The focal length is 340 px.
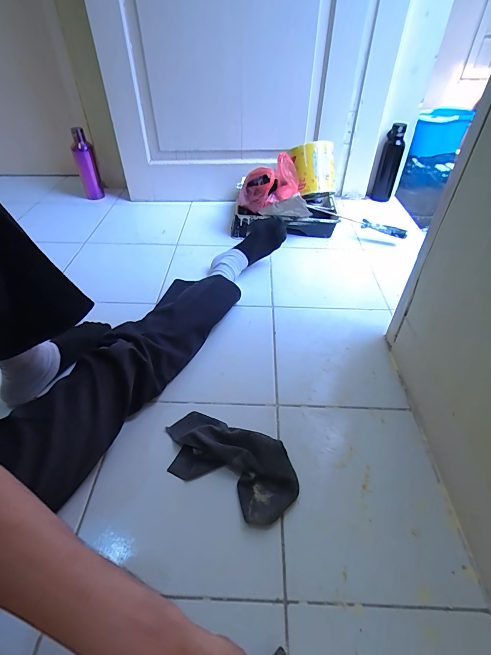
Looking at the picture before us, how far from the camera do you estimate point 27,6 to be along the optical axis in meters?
1.040

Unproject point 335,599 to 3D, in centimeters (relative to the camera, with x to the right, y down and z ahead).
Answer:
(11.6, 35.1, 44.1)

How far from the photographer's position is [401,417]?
0.641 meters

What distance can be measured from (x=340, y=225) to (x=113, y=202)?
850 millimetres

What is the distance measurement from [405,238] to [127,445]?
3.227 feet

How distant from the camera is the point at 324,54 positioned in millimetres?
1111

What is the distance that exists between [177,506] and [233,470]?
0.102 metres

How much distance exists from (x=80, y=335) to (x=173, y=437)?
12.87 inches

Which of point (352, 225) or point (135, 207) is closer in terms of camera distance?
point (352, 225)

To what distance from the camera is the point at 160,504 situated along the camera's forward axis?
52.6 cm

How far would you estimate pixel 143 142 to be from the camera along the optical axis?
1.198 meters

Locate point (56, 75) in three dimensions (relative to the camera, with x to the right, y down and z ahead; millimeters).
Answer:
(-630, -841, 1138)

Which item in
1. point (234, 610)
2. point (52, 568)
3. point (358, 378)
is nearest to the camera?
point (52, 568)

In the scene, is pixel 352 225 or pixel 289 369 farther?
pixel 352 225

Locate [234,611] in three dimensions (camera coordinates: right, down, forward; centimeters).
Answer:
(-1.3, 36.0, 43.2)

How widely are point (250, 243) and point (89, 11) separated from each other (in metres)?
0.794

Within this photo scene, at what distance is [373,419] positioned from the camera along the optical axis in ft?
2.090

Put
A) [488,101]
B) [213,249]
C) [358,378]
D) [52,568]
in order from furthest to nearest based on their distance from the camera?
[213,249] > [358,378] > [488,101] > [52,568]

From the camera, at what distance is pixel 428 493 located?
0.543 metres

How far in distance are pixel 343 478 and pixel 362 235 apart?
2.695 ft

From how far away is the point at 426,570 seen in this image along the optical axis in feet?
1.524

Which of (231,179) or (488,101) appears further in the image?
(231,179)

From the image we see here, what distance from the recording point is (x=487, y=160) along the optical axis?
565 millimetres
